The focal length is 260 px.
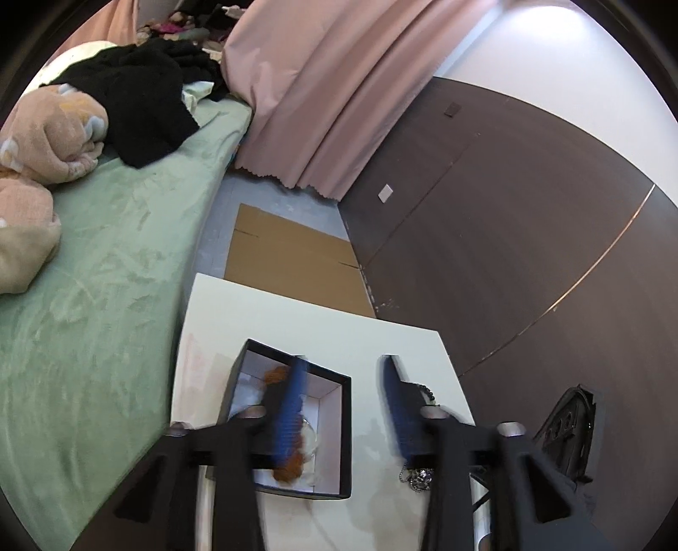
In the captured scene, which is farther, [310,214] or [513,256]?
[310,214]

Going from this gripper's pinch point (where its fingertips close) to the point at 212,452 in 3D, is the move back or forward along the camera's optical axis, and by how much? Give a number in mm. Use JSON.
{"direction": "back", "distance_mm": 70}

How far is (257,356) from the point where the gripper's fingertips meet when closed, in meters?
0.109

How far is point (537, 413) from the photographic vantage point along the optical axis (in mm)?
505

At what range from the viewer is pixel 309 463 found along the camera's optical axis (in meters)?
0.204

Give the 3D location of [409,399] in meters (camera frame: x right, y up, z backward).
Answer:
(0.024, -0.036, -0.084)

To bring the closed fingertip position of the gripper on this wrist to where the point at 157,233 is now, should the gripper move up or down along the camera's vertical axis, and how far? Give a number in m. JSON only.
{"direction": "up", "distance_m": 0.116}

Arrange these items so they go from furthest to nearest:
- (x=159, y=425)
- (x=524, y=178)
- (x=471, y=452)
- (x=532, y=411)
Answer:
(x=524, y=178)
(x=532, y=411)
(x=159, y=425)
(x=471, y=452)

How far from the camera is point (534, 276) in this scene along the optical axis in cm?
61.4

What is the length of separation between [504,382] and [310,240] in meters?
1.079

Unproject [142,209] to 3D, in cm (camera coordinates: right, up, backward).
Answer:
(-28.7, 12.3, -28.0)

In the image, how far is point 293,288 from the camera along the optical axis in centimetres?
101.9

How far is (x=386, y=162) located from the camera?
1379 millimetres

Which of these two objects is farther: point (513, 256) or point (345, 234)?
point (345, 234)

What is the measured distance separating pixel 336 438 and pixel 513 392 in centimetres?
64.8

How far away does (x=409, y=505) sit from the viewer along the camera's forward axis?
0.720ft

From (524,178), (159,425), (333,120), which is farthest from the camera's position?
(333,120)

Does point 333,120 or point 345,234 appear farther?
point 345,234

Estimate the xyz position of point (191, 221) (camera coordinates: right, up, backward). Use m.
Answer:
(-0.225, 0.111, -0.336)

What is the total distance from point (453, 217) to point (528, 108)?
2.010 feet

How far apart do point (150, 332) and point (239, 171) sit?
4.806ft

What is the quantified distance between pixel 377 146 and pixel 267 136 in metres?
0.681

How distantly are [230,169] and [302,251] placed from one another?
73.9 centimetres

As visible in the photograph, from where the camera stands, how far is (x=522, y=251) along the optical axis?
66.1 centimetres

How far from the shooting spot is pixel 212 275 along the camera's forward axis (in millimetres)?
833

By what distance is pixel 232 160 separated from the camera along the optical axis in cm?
121.3

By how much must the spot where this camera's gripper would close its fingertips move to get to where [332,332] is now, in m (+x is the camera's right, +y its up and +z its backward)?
(-0.012, -0.015, -0.212)
